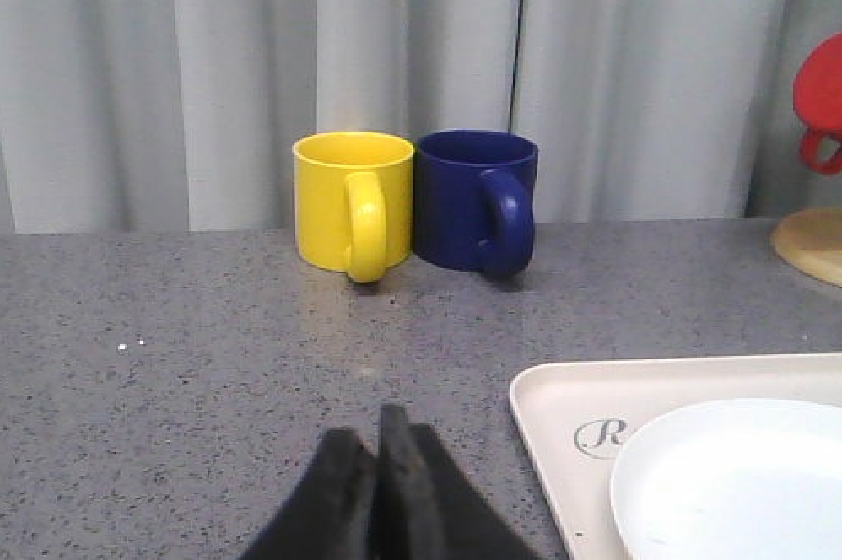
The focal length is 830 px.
Looking at the picture, what's the actual width of the yellow mug at pixel column 351, row 174? Write numbers in words.
=> eight centimetres
How distant is the white plate at pixel column 765, row 508 from the blue mug at pixel column 476, row 177? Write numbers in words.
=> twenty-eight centimetres
What distance separates the yellow mug at pixel column 351, row 174 from the camera? Write numbers in words.
=> fifty-six centimetres
The white plate or the blue mug at pixel column 476, row 177, farther from camera?
=> the blue mug
